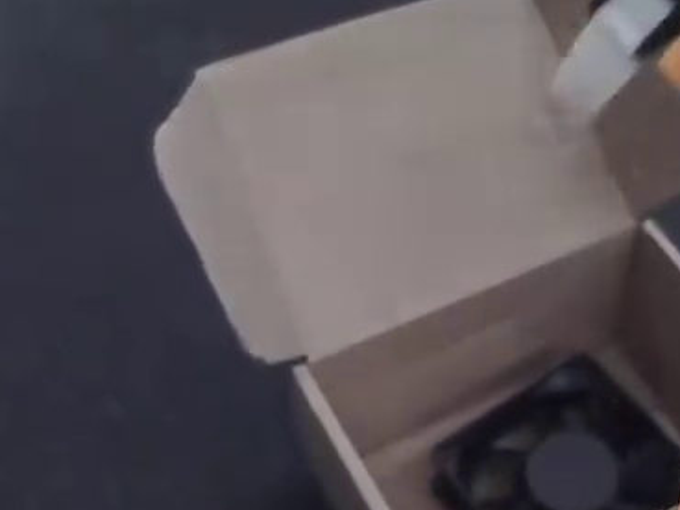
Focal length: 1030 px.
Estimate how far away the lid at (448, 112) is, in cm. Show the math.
Physical size ~ 12.3 cm
Opposite edges: (406, 8), (515, 275)
Size in the image = sqrt((515 - 406)**2 + (275 - 8)**2) = 288 px
Depth = focal length * physical size / size in the image = 1030 * 12.3 / 288 = 44.0 cm
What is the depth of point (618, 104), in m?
0.418
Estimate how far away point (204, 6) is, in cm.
72.2
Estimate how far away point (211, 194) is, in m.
0.352
